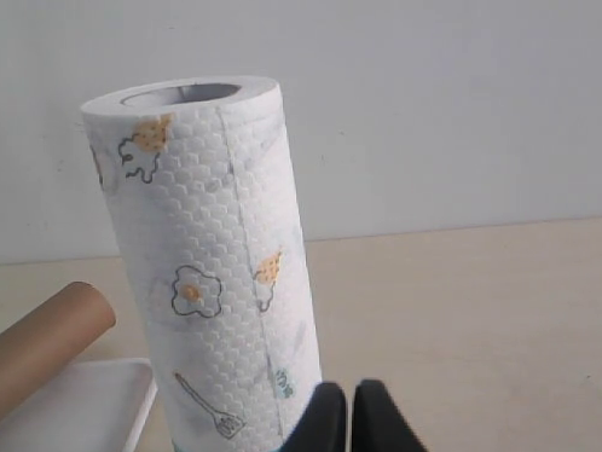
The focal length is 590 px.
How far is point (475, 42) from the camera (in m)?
0.607
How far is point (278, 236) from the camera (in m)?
0.254
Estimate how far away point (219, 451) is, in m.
0.282
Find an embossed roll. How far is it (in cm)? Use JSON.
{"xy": [192, 157], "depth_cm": 22.2}
